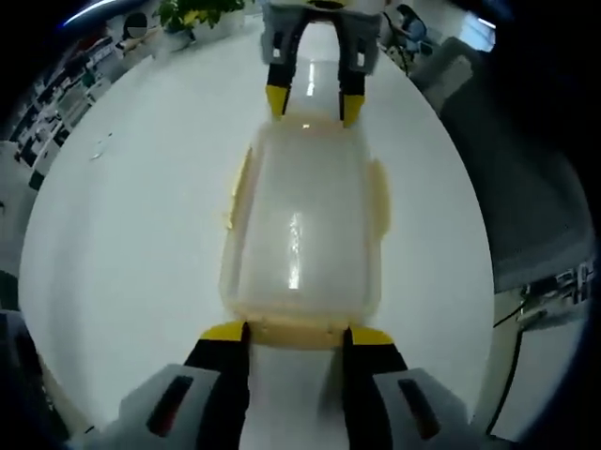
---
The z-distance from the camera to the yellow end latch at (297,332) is 11.2 centimeters.
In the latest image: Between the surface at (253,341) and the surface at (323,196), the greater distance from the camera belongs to the surface at (323,196).
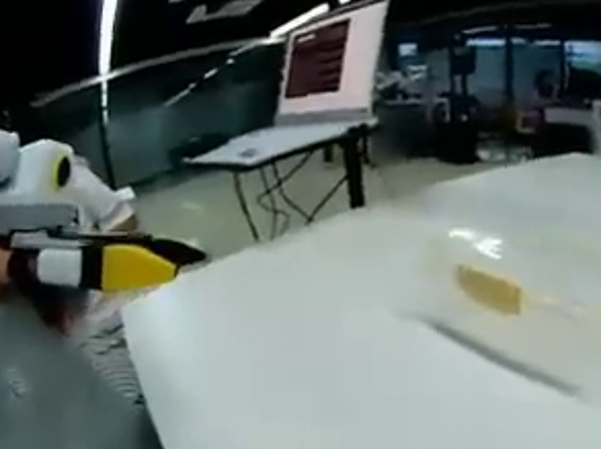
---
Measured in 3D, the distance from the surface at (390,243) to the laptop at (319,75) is 47.3 centimeters.
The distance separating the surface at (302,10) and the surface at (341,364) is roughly 587.3 centimeters.
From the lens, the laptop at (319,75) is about 89.1 centimeters away.
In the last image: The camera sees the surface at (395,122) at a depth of 538.0 centimeters.
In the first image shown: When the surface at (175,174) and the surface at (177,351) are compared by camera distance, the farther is the surface at (175,174).
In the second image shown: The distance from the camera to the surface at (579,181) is 76.5 centimeters.
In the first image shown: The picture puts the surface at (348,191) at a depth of 15.8 centimeters.
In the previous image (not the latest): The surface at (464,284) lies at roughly 13.1 centimeters from the camera.
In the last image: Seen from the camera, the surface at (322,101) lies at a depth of 87.3 centimeters.
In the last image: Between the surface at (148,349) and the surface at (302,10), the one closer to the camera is the surface at (148,349).
